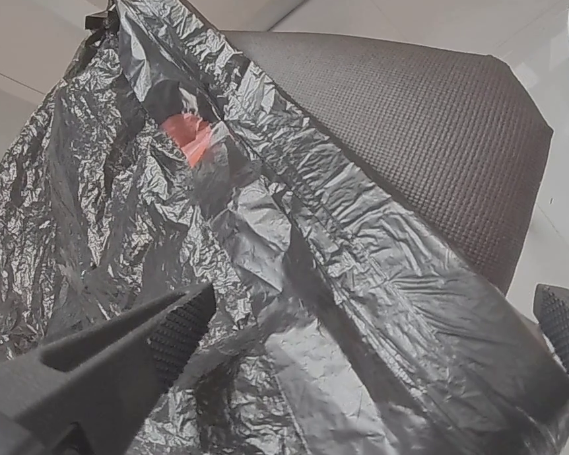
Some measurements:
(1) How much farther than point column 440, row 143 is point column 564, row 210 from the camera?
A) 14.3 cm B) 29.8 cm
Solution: B) 29.8 cm
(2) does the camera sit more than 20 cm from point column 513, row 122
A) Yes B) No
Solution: B) No
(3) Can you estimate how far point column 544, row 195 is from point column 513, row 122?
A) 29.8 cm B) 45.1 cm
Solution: B) 45.1 cm
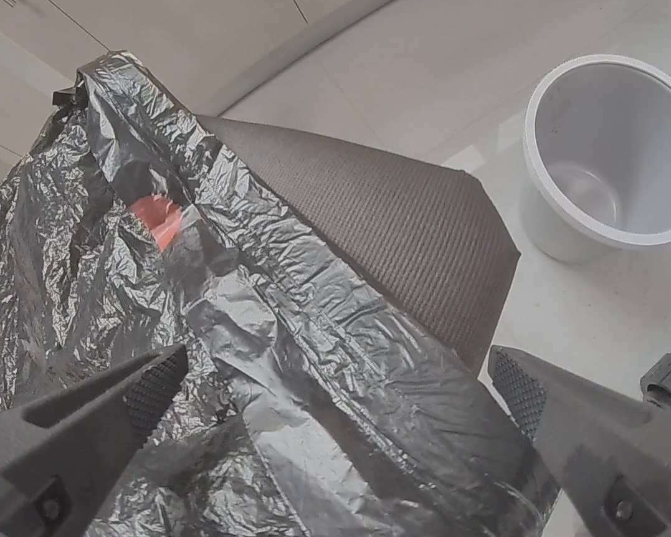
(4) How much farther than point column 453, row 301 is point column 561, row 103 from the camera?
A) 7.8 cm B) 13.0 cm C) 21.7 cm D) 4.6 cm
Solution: C) 21.7 cm
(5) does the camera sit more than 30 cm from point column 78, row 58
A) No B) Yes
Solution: B) Yes
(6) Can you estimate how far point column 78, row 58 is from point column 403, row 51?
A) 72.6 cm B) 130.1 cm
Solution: A) 72.6 cm
